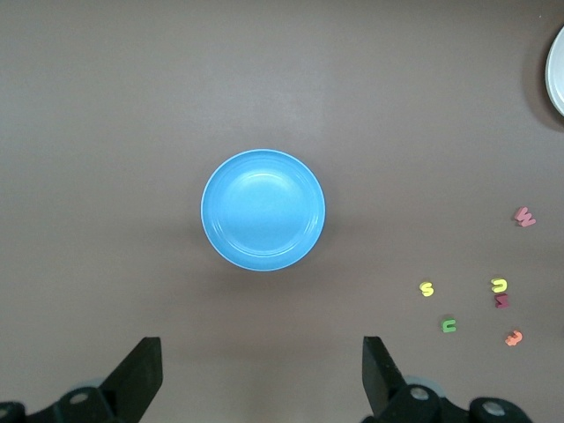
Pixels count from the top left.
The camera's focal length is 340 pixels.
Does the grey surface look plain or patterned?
Plain, with no printed pattern
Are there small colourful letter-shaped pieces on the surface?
Yes, several small colourful letter-shaped pieces are scattered on the right side.
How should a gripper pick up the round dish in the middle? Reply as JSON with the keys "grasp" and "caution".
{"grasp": "pinch the rim from one side", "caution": "keep it level and grip gently so it does not slip"}
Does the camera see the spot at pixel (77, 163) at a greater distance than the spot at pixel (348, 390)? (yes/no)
no
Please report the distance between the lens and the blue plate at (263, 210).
roughly 567mm
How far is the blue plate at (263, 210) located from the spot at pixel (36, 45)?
roughly 424mm
